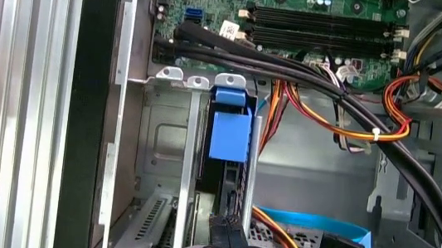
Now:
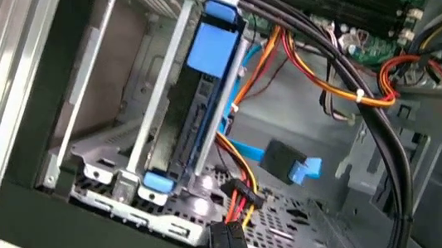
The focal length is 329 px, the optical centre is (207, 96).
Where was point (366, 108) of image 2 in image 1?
[384, 144]
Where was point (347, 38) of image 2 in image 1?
[343, 70]
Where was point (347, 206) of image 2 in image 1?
[383, 233]
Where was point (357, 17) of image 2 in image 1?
[348, 46]
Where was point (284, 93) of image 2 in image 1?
[292, 132]
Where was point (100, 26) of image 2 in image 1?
[115, 140]
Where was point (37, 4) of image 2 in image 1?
[28, 98]
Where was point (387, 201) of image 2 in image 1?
[420, 218]
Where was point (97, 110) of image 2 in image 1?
[117, 202]
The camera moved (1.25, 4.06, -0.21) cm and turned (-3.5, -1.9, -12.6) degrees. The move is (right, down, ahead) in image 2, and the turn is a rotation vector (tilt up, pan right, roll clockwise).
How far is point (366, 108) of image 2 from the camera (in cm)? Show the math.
Same point in image 1: (384, 144)
Lens distortion: small
With the camera's turn undone = (384, 144) rotated by (3.5, 1.9, 12.6) degrees = (383, 163)
Disparity in y = 163 - 108 = 55 px
Pixels from centre = 163 - 96 = 67 px
Depth = (focal length * move down - pixels from centre * move ahead) / disparity = (329 * 4.06 - 67 * (-0.21)) / 55 = (1335.74 - (-14.07)) / 55 = 1349.81 / 55 = 24.5 cm
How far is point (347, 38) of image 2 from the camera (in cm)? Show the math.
Same point in image 1: (343, 70)
Lens distortion: small
With the camera's turn undone = (343, 70) rotated by (3.5, 1.9, 12.6) degrees = (361, 81)
Disparity in y = 81 - 38 = 43 px
Pixels from centre = 81 - 96 = -15 px
Depth = (focal length * move down - pixels from centre * move ahead) / disparity = (329 * 4.06 - (-15) * (-0.21)) / 43 = (1335.74 - 3.15) / 43 = 1332.59 / 43 = 31.0 cm
